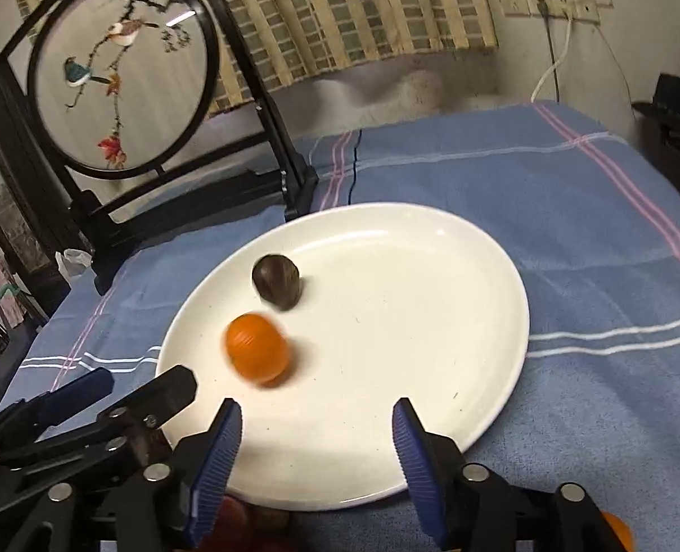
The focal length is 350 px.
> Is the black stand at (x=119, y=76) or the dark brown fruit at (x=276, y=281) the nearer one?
Closer: the dark brown fruit
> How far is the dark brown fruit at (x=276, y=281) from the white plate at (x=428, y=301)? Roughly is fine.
Somewhere around 4 inches.
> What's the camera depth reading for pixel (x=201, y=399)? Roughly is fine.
Around 9 inches.
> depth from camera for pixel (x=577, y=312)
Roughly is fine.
8 inches, roughly.
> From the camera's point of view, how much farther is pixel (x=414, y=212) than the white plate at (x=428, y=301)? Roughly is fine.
Around 2 inches deeper.
